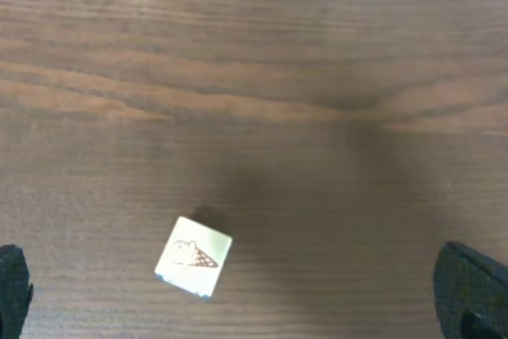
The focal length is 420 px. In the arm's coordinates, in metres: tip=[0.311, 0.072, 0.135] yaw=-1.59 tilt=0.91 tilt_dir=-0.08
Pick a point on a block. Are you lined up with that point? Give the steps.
Block: pixel (196, 250)
Going straight down, the gripper lands at: (203, 314)
Error right in the picture: about -0.006 m
Error up in the picture: about 0.028 m
Picture right, in the arm's axes = (cos(yaw), sin(yaw)) = (cos(-1.59), sin(-1.59)) = (-0.019, -1.000)
Picture up, in the arm's axes = (-sin(yaw), cos(yaw)) = (1.000, -0.019)
Move = error right * picture right + error up * picture up = -0.006 * (-0.019, -1.000) + 0.028 * (1.000, -0.019) = (0.028, 0.005) m
Goal = tip + move = (0.311, 0.072) + (0.028, 0.005) = (0.339, 0.077) m
Length of the move = sqrt(0.028^2 + 0.005^2) = 0.028 m
Lined up (within 0.02 m)? 0.028 >= 0.02, so no
